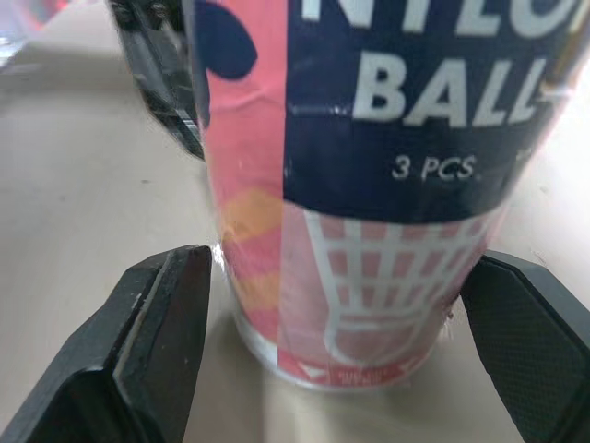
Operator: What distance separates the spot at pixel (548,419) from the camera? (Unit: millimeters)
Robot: About 62 mm from the camera.
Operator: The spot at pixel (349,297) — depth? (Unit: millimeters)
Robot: Depth: 67 mm.
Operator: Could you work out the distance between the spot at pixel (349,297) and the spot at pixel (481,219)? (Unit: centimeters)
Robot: That's roughly 2.7 cm.
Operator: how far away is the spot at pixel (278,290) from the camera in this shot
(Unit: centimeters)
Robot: I'd estimate 7.1 cm.
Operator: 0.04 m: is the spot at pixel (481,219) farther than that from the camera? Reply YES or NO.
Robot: YES
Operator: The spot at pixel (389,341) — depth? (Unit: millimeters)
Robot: I'd estimate 76 mm.
